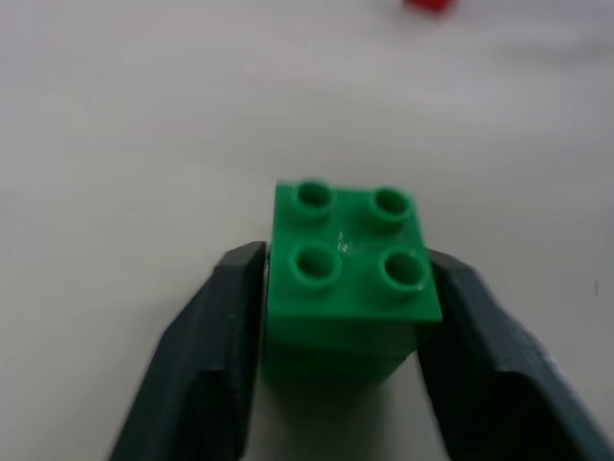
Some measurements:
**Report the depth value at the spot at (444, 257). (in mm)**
That's 85 millimetres.

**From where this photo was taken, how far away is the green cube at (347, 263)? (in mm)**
Close to 75 millimetres.

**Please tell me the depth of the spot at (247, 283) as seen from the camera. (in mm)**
Looks like 75 millimetres.

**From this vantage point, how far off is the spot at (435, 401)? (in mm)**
Roughly 74 millimetres.

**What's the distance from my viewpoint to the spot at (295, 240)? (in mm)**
Roughly 77 millimetres.

